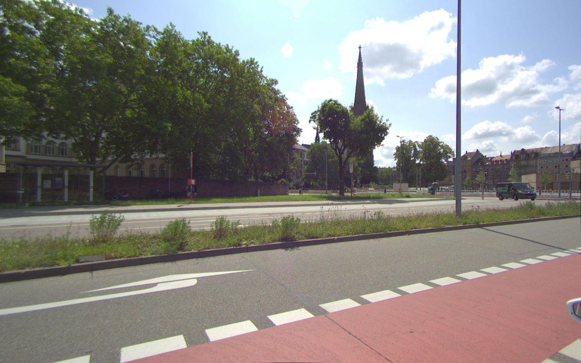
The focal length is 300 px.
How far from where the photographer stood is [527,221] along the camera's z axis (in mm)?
11824

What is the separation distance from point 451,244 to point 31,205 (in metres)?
21.1

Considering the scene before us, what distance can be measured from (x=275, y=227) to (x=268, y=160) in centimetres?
3687

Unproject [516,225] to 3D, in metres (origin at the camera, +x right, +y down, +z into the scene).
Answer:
(8.06, 1.44, 10.70)

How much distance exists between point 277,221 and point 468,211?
31.4 ft

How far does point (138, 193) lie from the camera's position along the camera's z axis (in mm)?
30875

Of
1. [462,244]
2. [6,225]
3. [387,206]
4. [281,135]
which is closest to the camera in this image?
[462,244]

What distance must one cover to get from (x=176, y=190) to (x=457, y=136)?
1188 inches

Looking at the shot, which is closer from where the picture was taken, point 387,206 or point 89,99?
point 387,206

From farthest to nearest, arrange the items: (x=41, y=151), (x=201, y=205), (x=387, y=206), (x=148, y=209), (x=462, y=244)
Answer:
(x=41, y=151) > (x=387, y=206) > (x=201, y=205) > (x=148, y=209) > (x=462, y=244)

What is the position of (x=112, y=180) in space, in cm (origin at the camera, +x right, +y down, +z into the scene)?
(-1737, -29, 2876)

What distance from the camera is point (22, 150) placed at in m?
48.7

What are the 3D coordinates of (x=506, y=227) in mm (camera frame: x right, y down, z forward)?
(7351, 1450, 10258)

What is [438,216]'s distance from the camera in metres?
10.7

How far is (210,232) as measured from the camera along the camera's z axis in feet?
23.8

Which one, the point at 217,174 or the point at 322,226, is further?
the point at 217,174

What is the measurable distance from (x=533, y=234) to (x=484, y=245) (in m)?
2.99

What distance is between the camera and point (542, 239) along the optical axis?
327 inches

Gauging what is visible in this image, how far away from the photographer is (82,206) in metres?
17.2

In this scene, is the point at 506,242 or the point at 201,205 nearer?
the point at 506,242

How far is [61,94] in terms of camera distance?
66.5 ft

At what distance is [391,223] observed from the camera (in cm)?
926

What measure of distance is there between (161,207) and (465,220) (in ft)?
51.9
